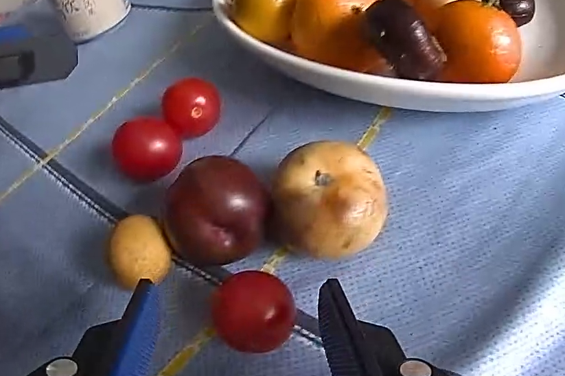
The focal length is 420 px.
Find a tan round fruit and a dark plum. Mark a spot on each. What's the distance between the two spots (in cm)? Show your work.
Tan round fruit: pixel (331, 200), depth ≈ 13.5 cm
Dark plum: pixel (218, 210), depth ≈ 14.1 cm
Difference in the image plane ≈ 3.7 cm
Depth difference = 14.1 − 13.5 = 0.6 cm
Straight-line distance = √(difference in the image plane² + depth difference²) = √(3.7² + 0.6²) = 3.7 cm
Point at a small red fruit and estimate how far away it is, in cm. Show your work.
Pixel: (254, 311)
Opposite edges: (211, 312), (296, 312)
Span in pixels = 296 − 211 = 85 px
True span ≈ 2.7 cm
Depth = focal length × true span ÷ span in pixels = 420 × 2.7 ÷ 85 = 13.3 cm
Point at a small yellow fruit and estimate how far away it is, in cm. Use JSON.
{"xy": [139, 251], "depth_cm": 14.7}
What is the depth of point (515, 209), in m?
0.141
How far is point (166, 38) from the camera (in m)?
0.297
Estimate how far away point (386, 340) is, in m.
0.086
